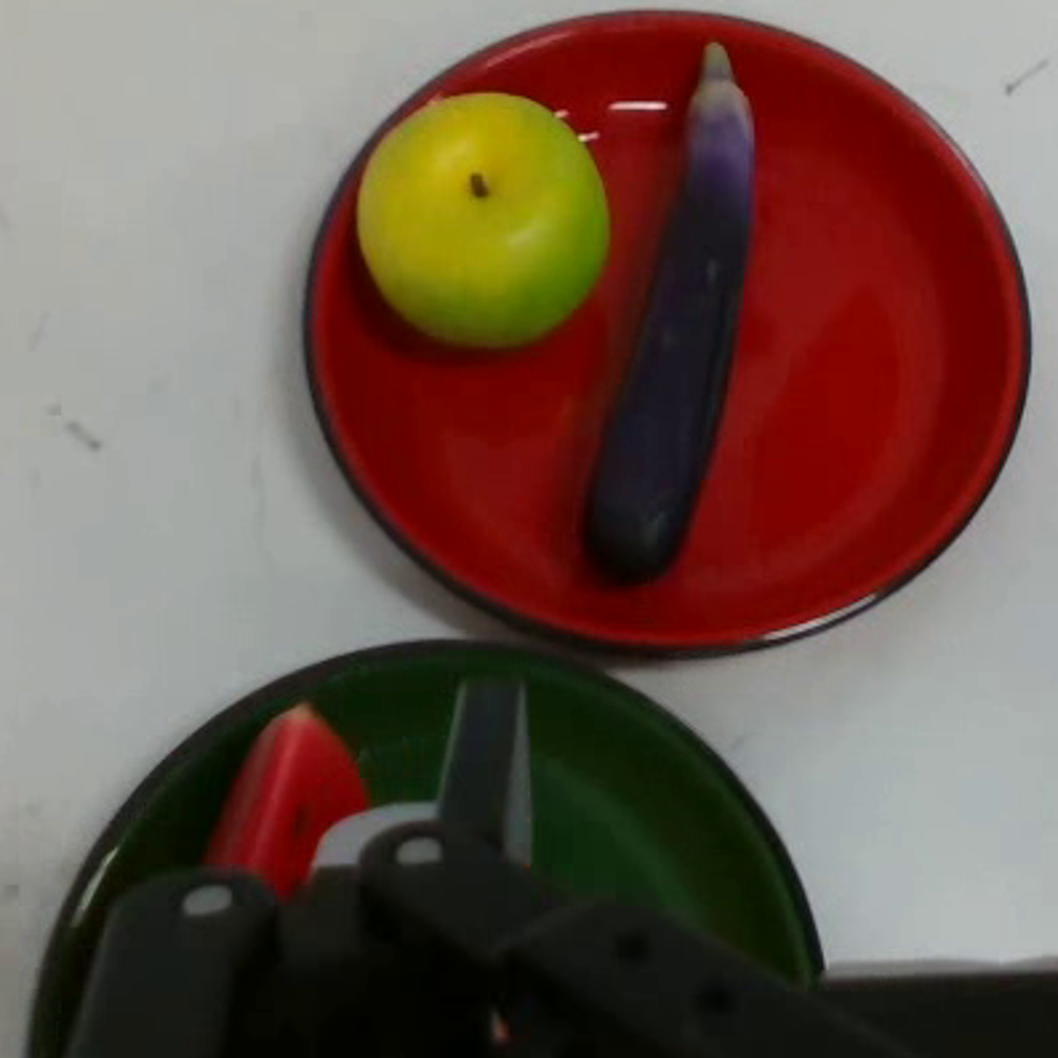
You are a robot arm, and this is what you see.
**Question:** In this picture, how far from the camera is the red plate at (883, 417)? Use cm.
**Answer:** It's 53.8 cm away.

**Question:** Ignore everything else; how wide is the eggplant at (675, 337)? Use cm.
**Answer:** Around 3.0 cm across.

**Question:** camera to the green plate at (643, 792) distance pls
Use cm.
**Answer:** Somewhere near 47.0 cm.

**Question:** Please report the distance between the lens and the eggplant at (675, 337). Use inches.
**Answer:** That's 20.0 in.

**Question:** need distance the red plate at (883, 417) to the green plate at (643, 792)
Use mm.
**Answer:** My estimate is 156 mm.

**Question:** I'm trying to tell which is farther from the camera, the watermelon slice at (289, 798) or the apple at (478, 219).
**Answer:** Looks like the apple.

